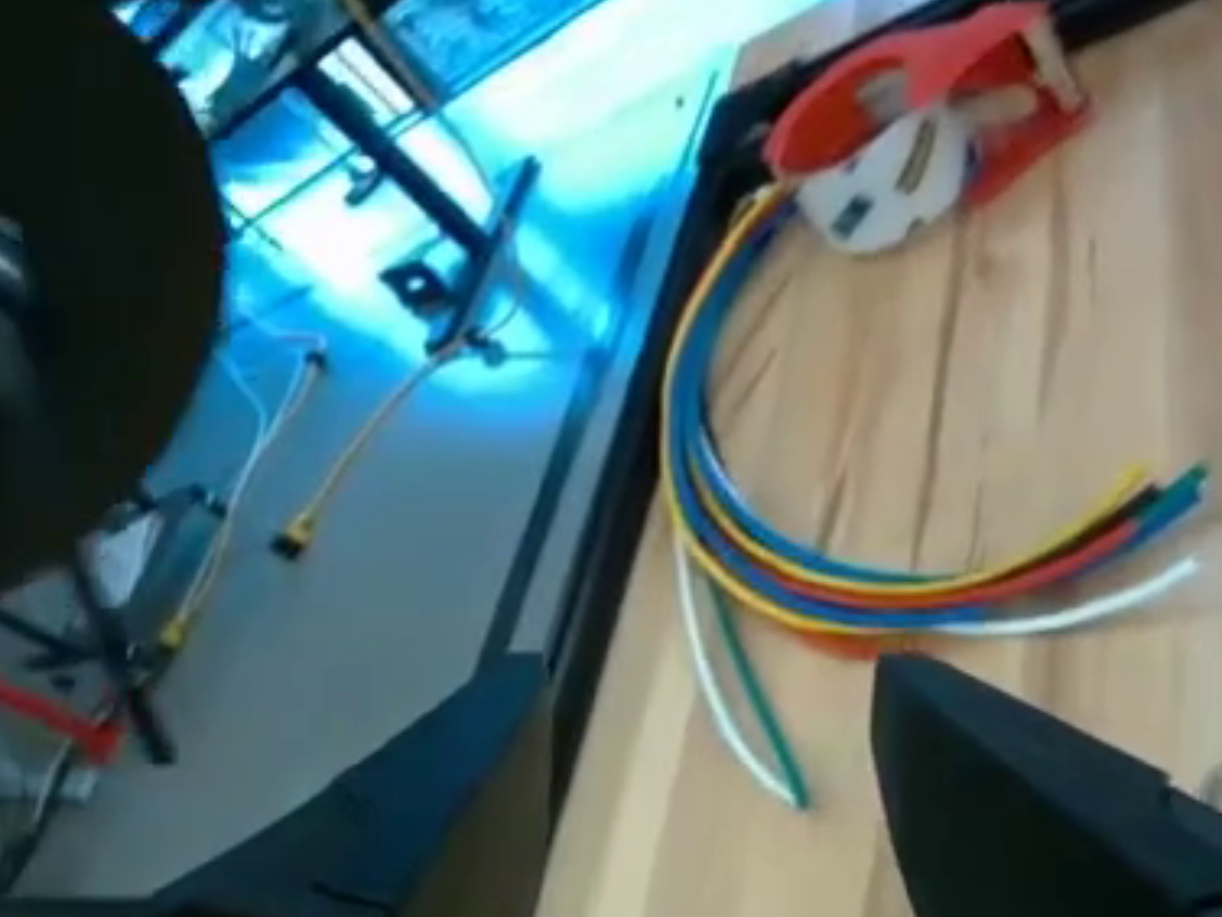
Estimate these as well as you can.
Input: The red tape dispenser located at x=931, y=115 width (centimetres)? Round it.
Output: 8cm
